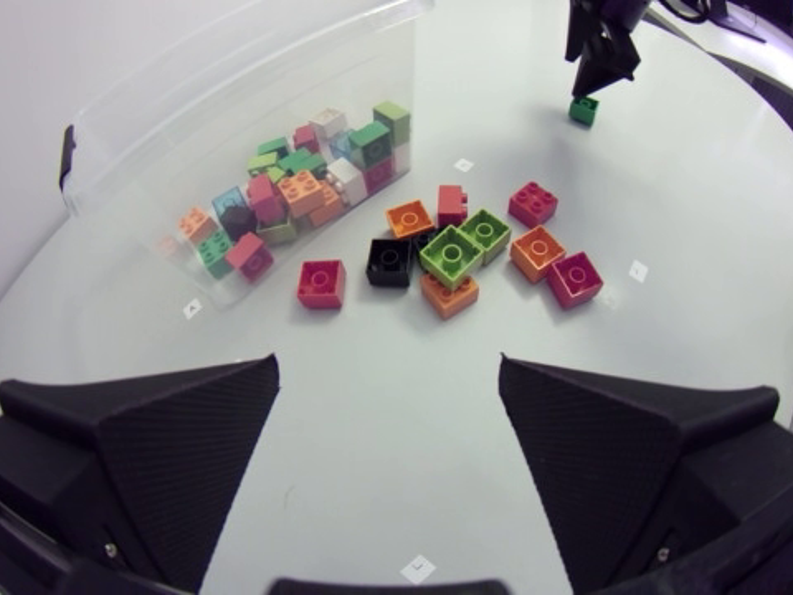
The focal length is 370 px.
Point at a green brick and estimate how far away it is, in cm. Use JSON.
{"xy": [448, 257], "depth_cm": 26.3}
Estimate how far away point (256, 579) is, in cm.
18.2
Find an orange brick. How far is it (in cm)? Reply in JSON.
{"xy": [448, 299], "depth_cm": 25.8}
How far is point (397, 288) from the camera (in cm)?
29.4
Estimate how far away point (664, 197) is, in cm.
30.5
